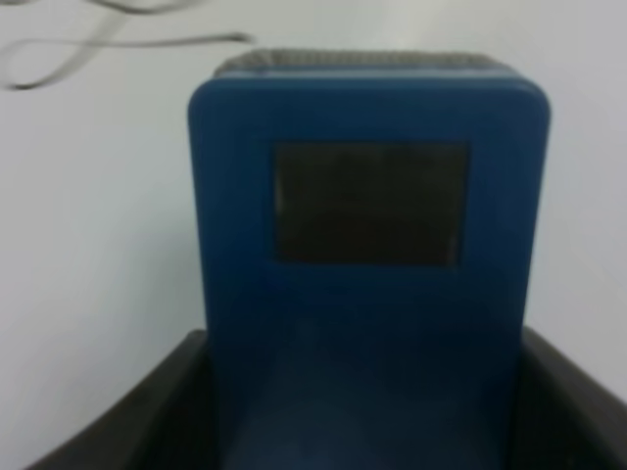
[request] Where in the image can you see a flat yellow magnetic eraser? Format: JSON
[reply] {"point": null}
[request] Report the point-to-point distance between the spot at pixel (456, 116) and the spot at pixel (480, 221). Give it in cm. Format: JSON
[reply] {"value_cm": 1.7}
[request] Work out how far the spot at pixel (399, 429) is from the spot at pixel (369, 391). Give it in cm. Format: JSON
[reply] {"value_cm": 0.9}
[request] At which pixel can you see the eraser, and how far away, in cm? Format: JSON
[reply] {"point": [366, 283], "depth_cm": 9.7}
